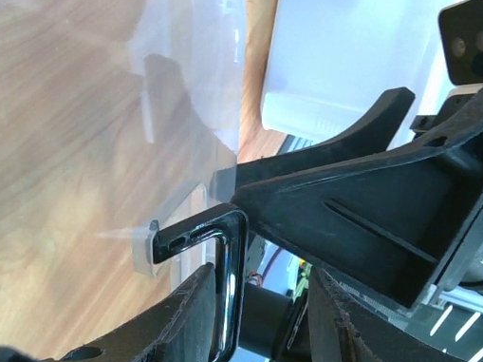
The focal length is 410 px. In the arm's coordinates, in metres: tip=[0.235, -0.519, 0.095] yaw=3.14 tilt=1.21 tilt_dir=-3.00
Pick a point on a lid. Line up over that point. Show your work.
Lid: pixel (47, 104)
Spot straight below the gripper: (77, 218)
Offset right in the picture: about 0.004 m
Offset up in the picture: about 0.049 m
Picture right, in the arm's axes = (cos(yaw), sin(yaw)) = (cos(3.14), sin(3.14)) = (-1.000, 0.002)
Picture up, in the arm's axes = (-sin(yaw), cos(yaw)) = (-0.002, -1.000)
Move = offset right * picture right + offset up * picture up = 0.004 * (-1.000, 0.002) + 0.049 * (-0.002, -1.000) = (-0.004, -0.049) m
Target = tip + move = (0.235, -0.519) + (-0.004, -0.049) = (0.231, -0.568) m
Distance to move = sqrt((-0.004)^2 + (-0.049)^2) = 0.049 m
Lined up before the move (within 0.02 m)? 0.049 >= 0.02, so no
